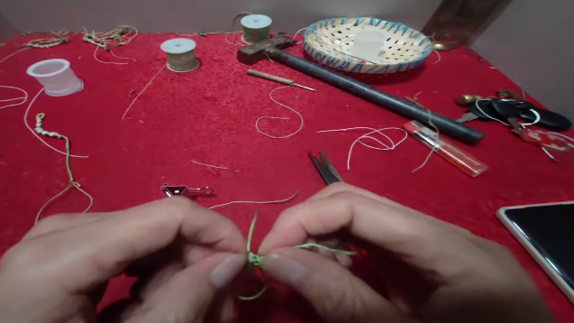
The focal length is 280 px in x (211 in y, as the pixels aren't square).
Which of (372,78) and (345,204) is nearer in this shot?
(345,204)

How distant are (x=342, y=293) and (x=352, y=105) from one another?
0.295m

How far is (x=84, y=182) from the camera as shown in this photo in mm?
258

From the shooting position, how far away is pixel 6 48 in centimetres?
36.2

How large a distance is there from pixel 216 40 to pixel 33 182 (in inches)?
14.37

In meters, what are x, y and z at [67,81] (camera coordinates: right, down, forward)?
(-0.287, -0.134, 0.312)

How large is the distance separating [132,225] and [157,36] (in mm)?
474

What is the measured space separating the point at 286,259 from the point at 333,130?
237mm

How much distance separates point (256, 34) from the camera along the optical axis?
1.324ft

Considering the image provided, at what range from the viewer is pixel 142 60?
37.6 centimetres

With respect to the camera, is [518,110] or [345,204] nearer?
[345,204]

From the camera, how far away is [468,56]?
1.479ft

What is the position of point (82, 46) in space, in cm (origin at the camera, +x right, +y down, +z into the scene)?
(-33.9, -24.8, 38.3)

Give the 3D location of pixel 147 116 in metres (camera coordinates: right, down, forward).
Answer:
(-0.166, -0.069, 0.313)

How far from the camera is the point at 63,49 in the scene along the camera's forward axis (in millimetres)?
374

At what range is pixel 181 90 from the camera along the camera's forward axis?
13.46 inches

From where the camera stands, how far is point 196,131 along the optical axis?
30.8 cm

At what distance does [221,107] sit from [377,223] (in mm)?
267

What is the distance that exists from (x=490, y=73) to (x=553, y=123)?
123 millimetres

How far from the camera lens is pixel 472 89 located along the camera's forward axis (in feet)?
1.325
